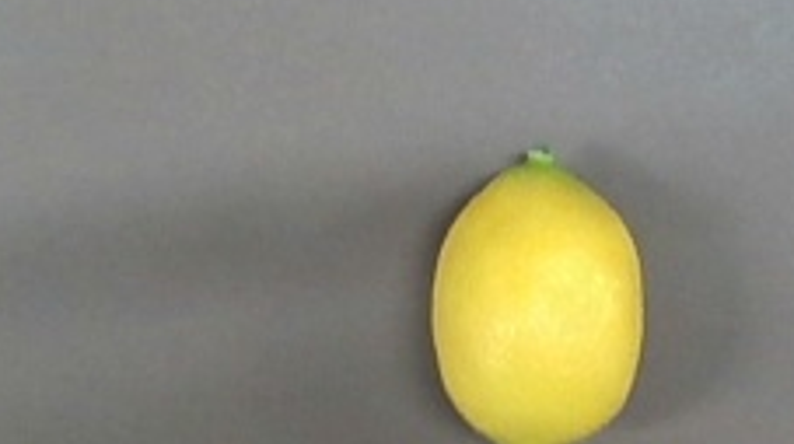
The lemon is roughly 7.2 cm across.
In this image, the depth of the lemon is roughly 39.1 cm.
